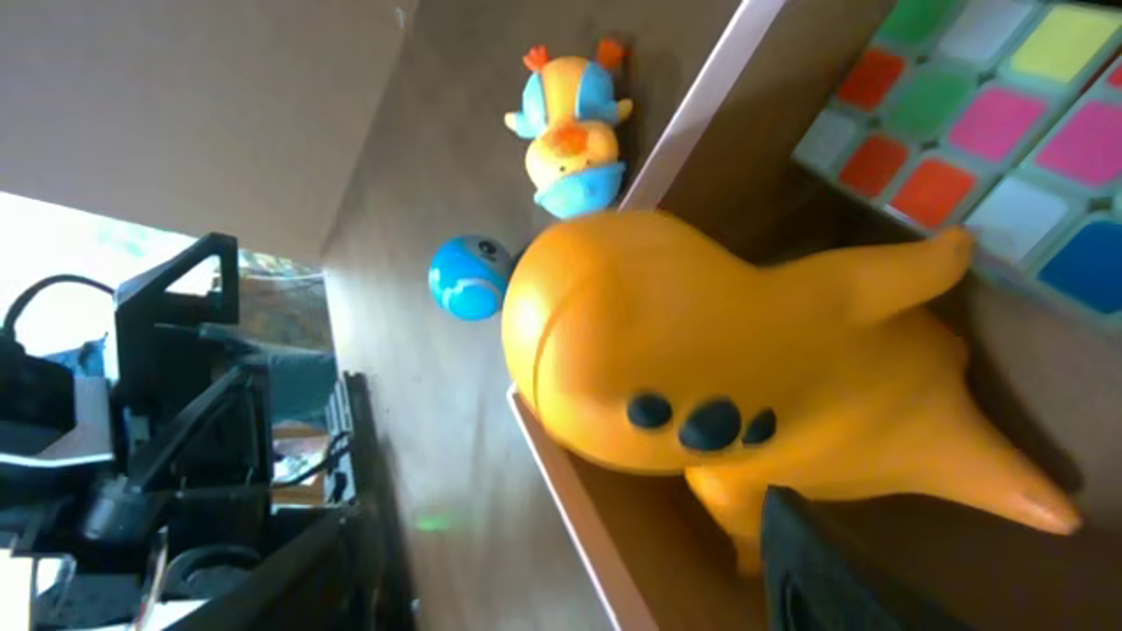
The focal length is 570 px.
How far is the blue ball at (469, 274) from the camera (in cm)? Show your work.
True span ≈ 5.7 cm
Edges: (456, 317), (481, 236)
Span in pixels = √((481 − 456)² + (317 − 236)²) = 85 px
Depth = focal length × true span ÷ span in pixels = 570 × 5.7 ÷ 85 = 38.2 cm
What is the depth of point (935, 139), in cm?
14.5
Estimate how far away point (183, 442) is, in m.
0.28
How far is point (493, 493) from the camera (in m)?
0.38
